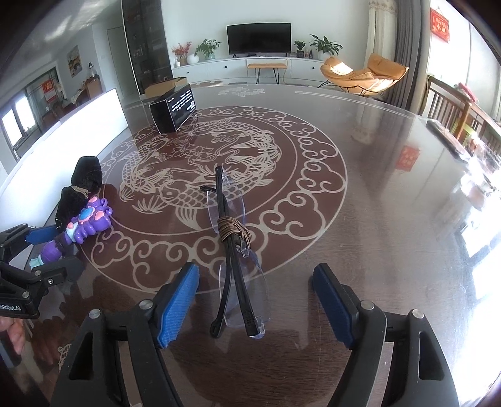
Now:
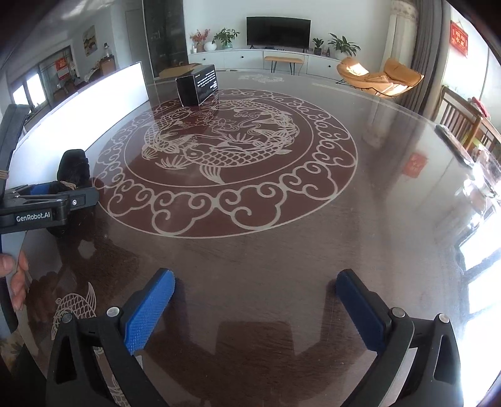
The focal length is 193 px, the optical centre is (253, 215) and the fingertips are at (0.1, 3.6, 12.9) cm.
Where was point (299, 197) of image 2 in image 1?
[281, 240]
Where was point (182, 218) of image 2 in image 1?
[160, 273]
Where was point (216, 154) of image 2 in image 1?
[192, 192]
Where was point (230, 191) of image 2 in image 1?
[208, 238]
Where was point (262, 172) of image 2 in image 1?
[241, 211]
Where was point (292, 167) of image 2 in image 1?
[274, 201]
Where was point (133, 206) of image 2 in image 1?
[114, 257]
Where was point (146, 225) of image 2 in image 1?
[128, 279]
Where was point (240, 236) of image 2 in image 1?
[219, 290]
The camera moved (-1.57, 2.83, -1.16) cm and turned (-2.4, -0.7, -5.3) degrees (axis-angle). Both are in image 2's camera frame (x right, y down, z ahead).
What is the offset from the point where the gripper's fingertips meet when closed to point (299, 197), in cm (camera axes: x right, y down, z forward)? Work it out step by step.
Match in image 1: (281, 240)
Lens distortion: small
With the camera's turn undone = (281, 240) rotated by (2.4, 0.7, 5.3) degrees = (281, 234)
Disparity in y = 234 − 197 = 37 px
Pixels from centre = 234 − 215 = 19 px
Depth = (focal length × move down − pixels from centre × move ahead) ÷ disparity = (193 × 2.83 − 19 × (-1.16)) ÷ 37 = (546.19 − (-22.04)) ÷ 37 = 568.23 ÷ 37 = 15.4 cm
Right of the camera = (x − centre x) × depth ÷ focal length = (299 − 253) × 15.4 ÷ 193 = 3.7 cm
Down from the camera = (y − centre y) × depth ÷ focal length = (197 − 215) × 15.4 ÷ 193 = -1.4 cm
From the fingertips = (right, down, depth) − fingertips = (3.7, -1.4, 15.4) − (0.1, 3.6, 12.9) = (3.6, -5.0, 2.5) cm
Between the fingers? no
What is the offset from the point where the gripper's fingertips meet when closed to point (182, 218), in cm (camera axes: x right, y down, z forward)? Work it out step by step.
Match in image 1: (160, 273)
Lens distortion: too large to triangulate
Depth by eye ≈ 14.1 cm
Right of the camera ≈ -5.5 cm
Down from the camera ≈ 0.3 cm
From the fingertips = (right, down, depth) − fingertips = (-5.5, 0.3, 14.1) − (0.1, 3.6, 12.9) = (-5.6, -3.3, 1.2) cm
Between the fingers? no
